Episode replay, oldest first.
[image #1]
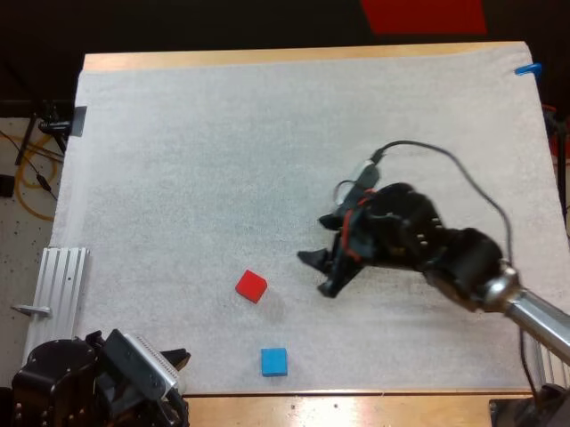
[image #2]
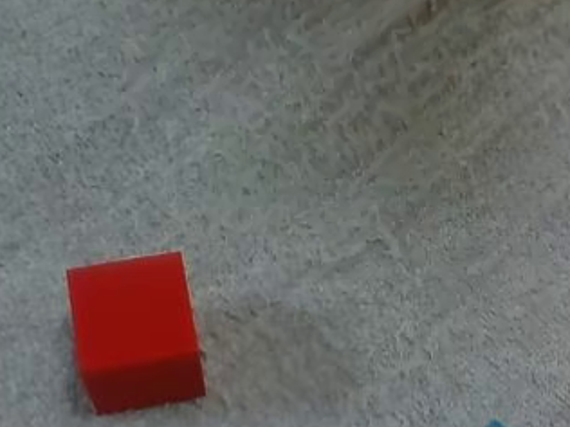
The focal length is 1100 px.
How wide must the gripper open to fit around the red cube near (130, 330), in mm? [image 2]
39 mm
